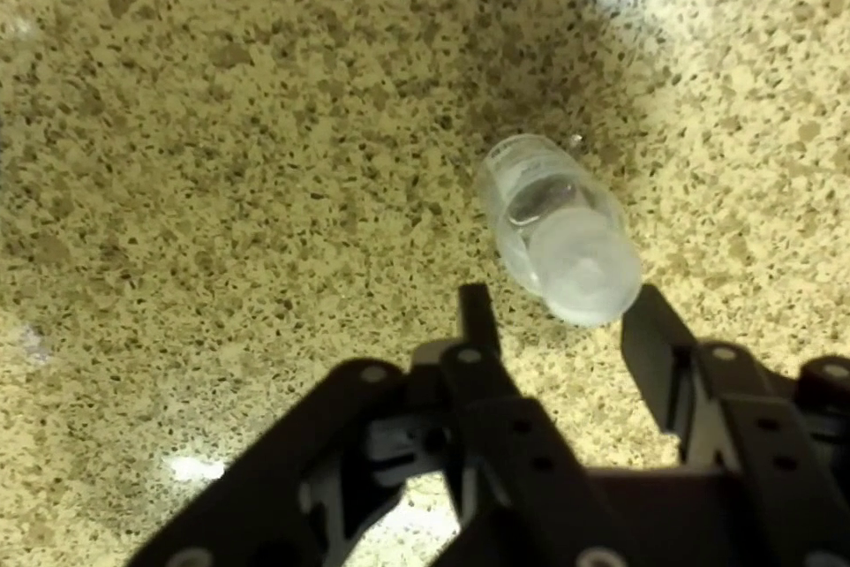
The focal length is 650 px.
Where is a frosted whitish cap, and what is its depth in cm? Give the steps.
Position in the image: (581, 250)
Edges: (569, 209), (605, 323)
Apparent size = sqrt((605 - 569)**2 + (323 - 209)**2) = 120 px
Physical size ~ 2.7 cm
Depth = focal length * physical size / apparent size = 650 * 2.7 / 120 = 14.6 cm
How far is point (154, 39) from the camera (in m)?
0.217
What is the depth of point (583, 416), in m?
0.273
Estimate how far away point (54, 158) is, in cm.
22.9
